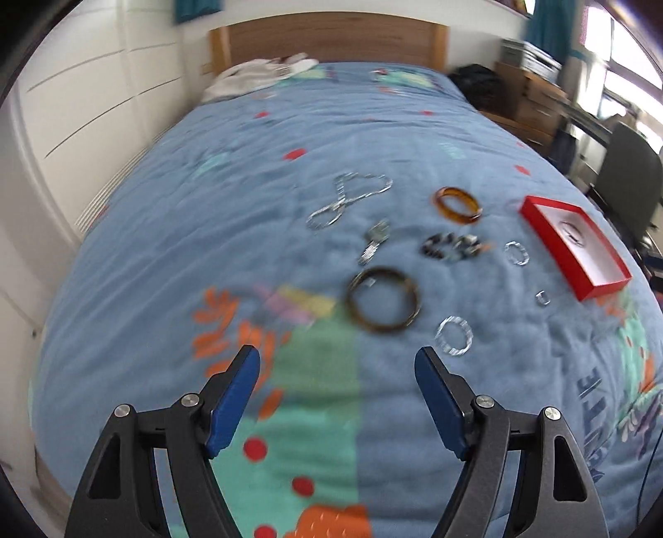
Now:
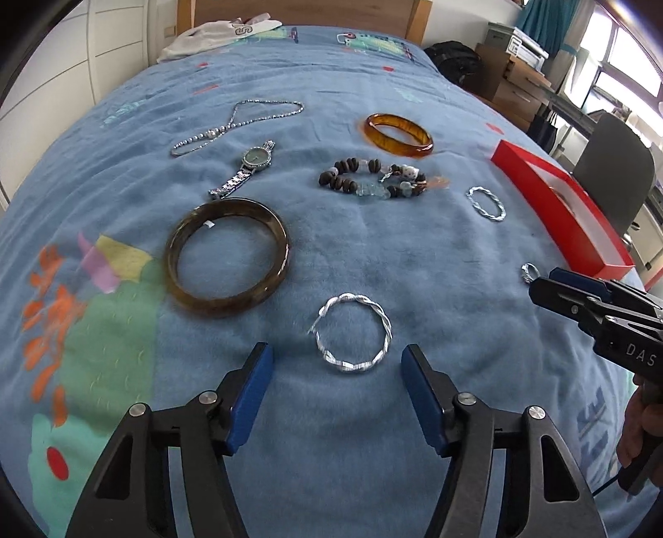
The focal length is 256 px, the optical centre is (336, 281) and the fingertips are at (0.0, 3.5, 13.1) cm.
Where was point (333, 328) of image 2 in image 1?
[446, 334]
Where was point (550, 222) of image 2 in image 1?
[559, 259]
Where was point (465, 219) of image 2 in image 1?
[503, 268]
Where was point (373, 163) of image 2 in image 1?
[450, 236]
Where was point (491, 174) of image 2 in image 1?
[520, 229]
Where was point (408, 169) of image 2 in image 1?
[470, 238]
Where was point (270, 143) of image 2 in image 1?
[385, 222]
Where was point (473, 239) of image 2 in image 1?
[508, 282]
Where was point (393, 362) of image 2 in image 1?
[474, 349]
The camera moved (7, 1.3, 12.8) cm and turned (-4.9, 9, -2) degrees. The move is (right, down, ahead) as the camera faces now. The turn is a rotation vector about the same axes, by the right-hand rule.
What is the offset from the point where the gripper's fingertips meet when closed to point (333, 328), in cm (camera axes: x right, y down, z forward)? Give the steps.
Match in image 1: (446, 334)
Lens distortion: too large to triangulate
Estimated depth: about 12.2 cm
Right of the camera = (x - centre x) * depth / focal length = (333 - 336) * 12.2 / 256 = -0.1 cm
Down from the camera = (y - centre y) * depth / focal length = (328 - 281) * 12.2 / 256 = 2.2 cm
From the fingertips = (right, down, depth) - fingertips = (-0.1, 2.2, 12.2) - (0.0, 3.5, 13.1) = (-0.1, -1.3, -0.9) cm
Between the fingers? maybe
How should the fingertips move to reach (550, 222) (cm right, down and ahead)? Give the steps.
Match in image 1: (559, 259)
Lens distortion: too large to triangulate
Estimated depth: about 18.8 cm
Right of the camera: about 22.0 cm
Down from the camera: about -6.1 cm
From the fingertips = (right, down, depth) - fingertips = (22.0, -6.1, 18.8) - (0.0, 3.5, 13.1) = (22.0, -9.6, 5.7) cm
Between the fingers? no
